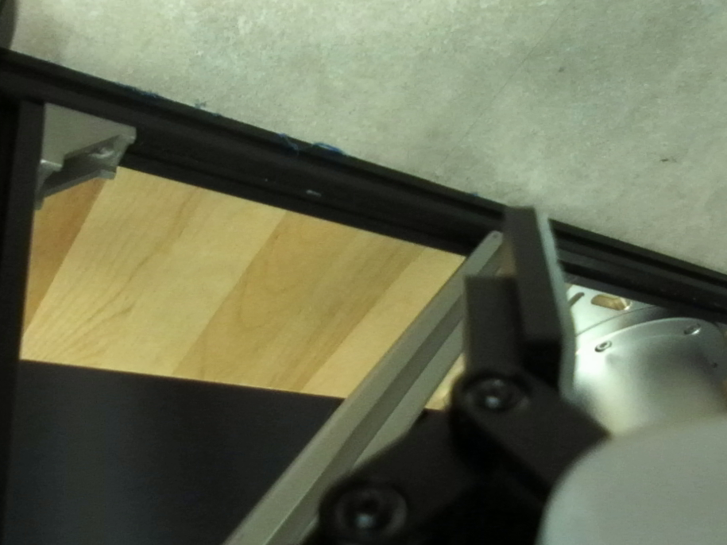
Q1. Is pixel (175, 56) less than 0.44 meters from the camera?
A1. Yes.

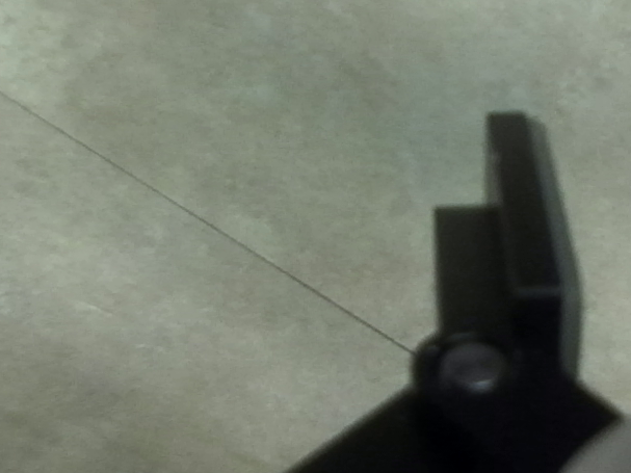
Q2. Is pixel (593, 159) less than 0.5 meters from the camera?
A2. Yes.

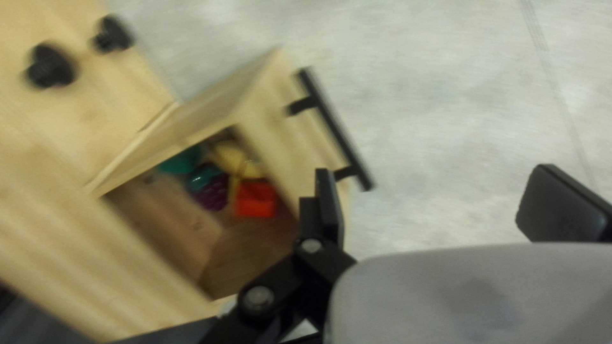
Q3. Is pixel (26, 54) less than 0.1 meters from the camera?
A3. No.

